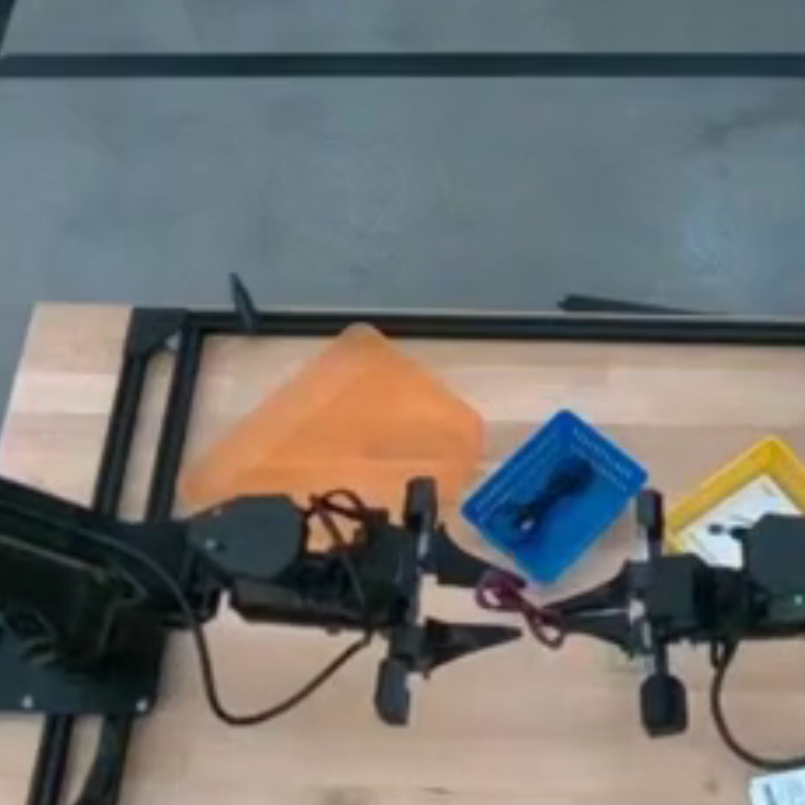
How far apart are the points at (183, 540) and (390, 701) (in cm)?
19.6
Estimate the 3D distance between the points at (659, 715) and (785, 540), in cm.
15.9
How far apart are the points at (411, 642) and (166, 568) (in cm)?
18.2
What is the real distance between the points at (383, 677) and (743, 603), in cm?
27.2
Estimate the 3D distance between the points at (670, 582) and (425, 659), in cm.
18.2
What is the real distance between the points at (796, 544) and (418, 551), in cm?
28.1
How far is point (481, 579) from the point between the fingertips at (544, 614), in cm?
6.3
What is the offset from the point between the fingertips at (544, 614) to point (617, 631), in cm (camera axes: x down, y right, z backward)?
1.1, 5.6, 2.7
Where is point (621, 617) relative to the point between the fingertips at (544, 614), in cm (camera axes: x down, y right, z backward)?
0.0, 5.9, 2.8
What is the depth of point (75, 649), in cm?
91.8
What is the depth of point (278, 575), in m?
0.749
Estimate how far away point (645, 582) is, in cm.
85.5
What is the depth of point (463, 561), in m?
0.832
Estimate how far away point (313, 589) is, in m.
0.801
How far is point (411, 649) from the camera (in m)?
0.790
